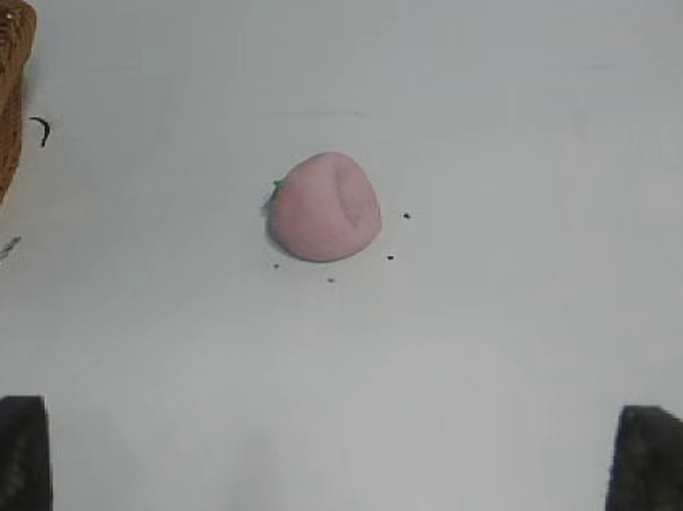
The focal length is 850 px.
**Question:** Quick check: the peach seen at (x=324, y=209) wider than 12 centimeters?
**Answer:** No

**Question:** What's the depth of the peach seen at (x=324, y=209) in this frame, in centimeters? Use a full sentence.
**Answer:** The estimated depth of the peach seen at (x=324, y=209) from the camera is 47.0 centimeters.

